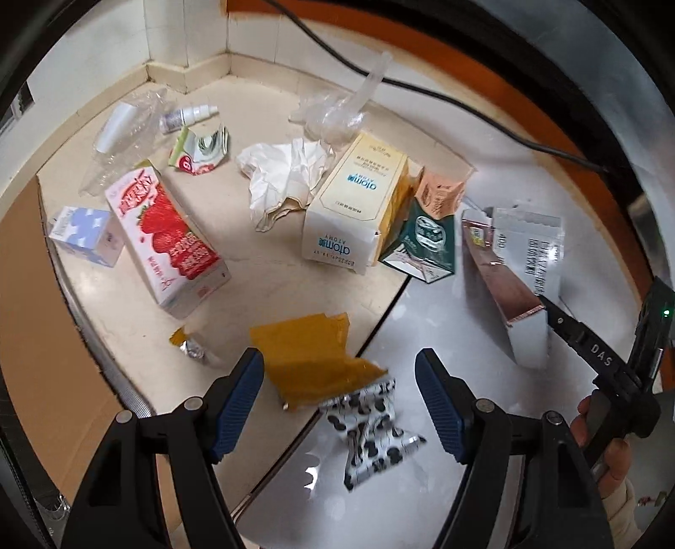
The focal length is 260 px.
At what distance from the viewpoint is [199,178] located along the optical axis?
0.207 meters

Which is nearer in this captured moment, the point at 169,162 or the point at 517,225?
the point at 169,162

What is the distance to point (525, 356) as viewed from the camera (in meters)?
0.181

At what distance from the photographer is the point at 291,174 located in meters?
0.186

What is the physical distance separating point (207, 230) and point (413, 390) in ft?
0.676

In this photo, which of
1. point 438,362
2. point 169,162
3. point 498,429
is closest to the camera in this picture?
point 498,429

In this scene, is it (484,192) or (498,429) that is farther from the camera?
(484,192)

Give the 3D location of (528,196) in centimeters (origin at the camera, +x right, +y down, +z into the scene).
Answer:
(20.1, -9.5, 20.6)

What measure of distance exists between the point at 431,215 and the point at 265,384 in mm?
181

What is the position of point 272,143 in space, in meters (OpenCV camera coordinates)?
(-0.067, -0.149, 0.237)

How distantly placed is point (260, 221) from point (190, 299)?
77mm

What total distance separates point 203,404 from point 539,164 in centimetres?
30.3

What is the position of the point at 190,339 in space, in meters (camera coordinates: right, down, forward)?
(-0.102, 0.037, 0.160)

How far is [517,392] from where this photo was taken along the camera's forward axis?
19.8 cm

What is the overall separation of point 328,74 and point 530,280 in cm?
32.2

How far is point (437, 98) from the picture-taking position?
6.67 inches

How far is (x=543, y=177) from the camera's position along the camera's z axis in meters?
0.179

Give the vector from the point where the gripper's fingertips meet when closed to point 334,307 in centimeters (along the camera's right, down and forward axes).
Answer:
(-0.1, -1.9, 6.0)

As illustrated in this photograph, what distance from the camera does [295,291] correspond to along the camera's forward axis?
0.188 metres

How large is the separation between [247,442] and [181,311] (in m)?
0.100

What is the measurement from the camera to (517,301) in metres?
0.164

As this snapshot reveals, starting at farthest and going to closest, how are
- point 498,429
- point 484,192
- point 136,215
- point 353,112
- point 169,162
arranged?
point 484,192, point 353,112, point 169,162, point 136,215, point 498,429

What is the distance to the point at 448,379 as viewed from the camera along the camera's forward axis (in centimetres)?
8.6

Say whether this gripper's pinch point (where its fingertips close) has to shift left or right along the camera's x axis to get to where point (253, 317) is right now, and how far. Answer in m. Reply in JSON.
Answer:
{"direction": "left", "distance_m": 0.058}

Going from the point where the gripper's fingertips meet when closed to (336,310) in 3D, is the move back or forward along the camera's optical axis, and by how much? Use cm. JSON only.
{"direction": "forward", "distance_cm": 5.9}

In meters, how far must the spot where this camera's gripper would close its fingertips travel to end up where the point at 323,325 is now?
0.019

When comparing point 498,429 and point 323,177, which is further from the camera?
point 323,177
